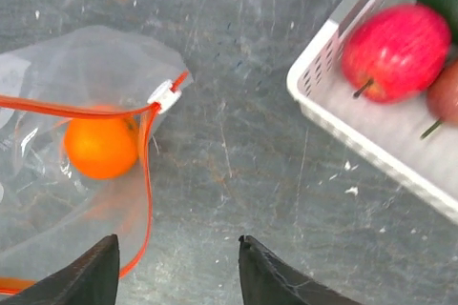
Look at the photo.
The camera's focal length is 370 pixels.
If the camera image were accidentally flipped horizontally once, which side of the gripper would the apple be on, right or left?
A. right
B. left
B. left
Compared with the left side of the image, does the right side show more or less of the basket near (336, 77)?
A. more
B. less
A. more
